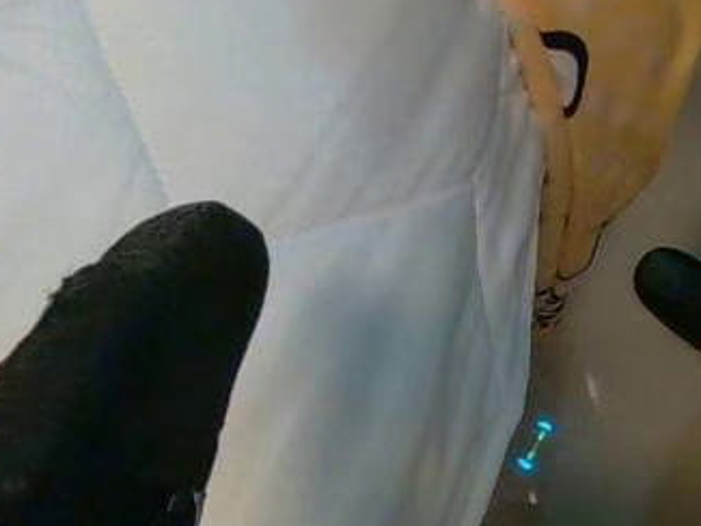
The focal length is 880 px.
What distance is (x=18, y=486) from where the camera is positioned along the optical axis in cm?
6.2

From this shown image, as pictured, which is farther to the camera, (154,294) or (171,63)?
(171,63)

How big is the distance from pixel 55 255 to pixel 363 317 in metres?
0.08

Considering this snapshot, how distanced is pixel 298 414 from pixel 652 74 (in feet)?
0.64

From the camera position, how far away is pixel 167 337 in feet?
0.26

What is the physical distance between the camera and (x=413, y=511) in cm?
24.6

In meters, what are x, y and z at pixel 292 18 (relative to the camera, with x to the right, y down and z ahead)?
(-0.015, -0.066, 0.235)

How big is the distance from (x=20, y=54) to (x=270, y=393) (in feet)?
0.35

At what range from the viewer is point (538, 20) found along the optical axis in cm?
26.5

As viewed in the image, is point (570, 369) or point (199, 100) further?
point (570, 369)

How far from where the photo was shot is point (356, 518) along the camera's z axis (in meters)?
0.23

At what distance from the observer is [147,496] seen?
0.246 ft

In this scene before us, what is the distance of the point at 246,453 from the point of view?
8.72 inches

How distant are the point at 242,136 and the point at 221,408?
0.475 feet

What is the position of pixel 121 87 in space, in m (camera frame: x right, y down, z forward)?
(-0.058, -0.045, 0.228)

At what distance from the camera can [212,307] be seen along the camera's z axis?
0.09 meters

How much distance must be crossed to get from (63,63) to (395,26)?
88 mm

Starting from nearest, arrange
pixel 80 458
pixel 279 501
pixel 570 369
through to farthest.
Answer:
pixel 80 458 → pixel 279 501 → pixel 570 369

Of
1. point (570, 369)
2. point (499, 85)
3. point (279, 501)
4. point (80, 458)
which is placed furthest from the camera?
point (570, 369)

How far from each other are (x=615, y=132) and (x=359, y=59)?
132 mm

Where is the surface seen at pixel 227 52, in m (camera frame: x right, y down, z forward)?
(-0.032, -0.055, 0.231)

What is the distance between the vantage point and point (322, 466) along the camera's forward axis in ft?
0.75

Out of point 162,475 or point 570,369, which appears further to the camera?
point 570,369
